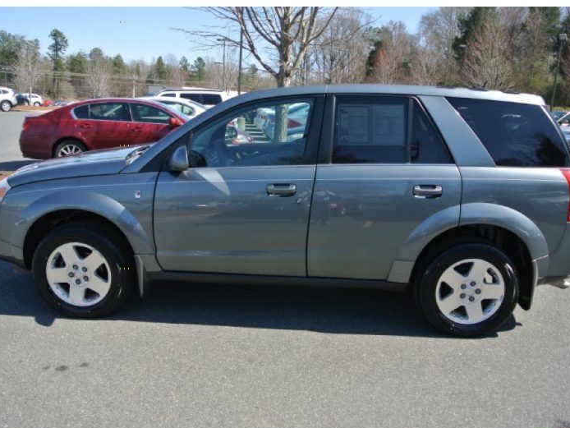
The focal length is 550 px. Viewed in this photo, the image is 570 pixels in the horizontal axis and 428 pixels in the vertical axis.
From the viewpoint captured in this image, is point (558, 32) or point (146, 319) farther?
point (558, 32)

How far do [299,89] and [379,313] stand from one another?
1.93 meters

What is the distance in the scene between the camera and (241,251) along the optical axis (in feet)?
13.5

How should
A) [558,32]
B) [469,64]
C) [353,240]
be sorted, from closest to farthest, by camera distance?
[353,240], [469,64], [558,32]

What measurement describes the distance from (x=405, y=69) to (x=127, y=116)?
28.1 meters

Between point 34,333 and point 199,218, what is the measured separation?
1478 mm

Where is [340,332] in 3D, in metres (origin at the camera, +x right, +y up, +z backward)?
(0.42, -0.90, -4.16)

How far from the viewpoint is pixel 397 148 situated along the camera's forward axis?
13.4 ft

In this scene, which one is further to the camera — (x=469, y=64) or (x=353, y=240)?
(x=469, y=64)

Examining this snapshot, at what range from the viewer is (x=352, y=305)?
472cm

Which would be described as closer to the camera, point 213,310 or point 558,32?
point 213,310

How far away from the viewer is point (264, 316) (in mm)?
4423

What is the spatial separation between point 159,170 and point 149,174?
9 cm

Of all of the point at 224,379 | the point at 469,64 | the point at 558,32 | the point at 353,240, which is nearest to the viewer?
the point at 224,379

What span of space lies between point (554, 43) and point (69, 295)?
188ft

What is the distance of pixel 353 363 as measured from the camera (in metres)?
3.66

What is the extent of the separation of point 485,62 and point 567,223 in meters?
33.1

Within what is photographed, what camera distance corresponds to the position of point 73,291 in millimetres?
4250

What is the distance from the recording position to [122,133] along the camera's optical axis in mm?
11106

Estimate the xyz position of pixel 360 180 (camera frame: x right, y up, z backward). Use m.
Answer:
(0.54, 0.24, -3.97)

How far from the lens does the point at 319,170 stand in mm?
4024

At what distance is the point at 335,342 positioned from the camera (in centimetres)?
398

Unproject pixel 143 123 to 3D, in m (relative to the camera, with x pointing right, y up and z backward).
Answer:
(-2.88, 1.83, -11.23)
